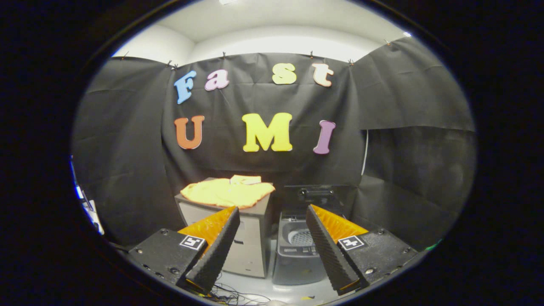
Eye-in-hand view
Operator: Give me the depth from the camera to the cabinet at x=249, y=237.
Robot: 40.5 cm.
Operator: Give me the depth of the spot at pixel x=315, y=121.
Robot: 97.1 cm.
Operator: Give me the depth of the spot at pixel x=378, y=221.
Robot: 65.2 cm.
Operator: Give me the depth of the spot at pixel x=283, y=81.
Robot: 91.5 cm.
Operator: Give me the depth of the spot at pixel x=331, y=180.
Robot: 101.8 cm.
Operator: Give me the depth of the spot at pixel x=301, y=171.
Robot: 102.6 cm.
